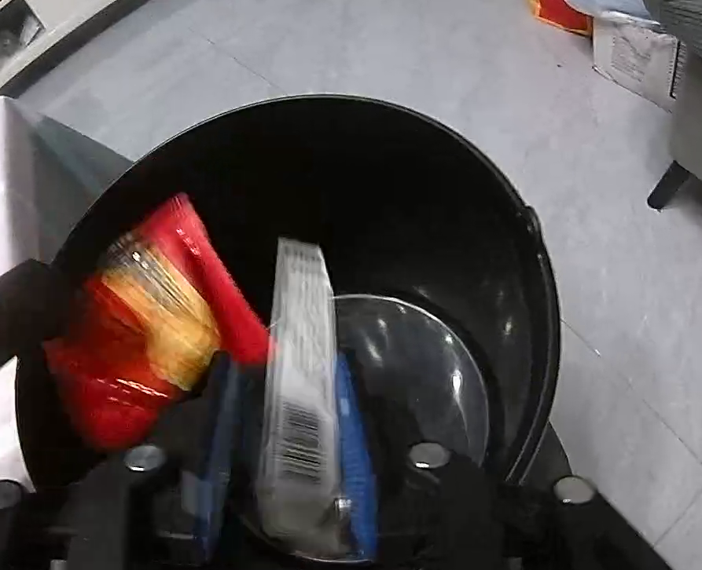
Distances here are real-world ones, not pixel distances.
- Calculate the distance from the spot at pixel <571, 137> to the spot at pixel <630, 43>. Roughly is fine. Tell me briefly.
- I get 20 centimetres.
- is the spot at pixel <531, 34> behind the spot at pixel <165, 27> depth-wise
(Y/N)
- N.
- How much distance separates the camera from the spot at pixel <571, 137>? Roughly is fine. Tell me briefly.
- 70 centimetres from the camera.
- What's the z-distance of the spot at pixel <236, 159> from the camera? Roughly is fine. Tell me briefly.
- Depth: 24 centimetres.
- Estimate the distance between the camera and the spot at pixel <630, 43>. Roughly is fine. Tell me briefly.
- Roughly 63 centimetres.
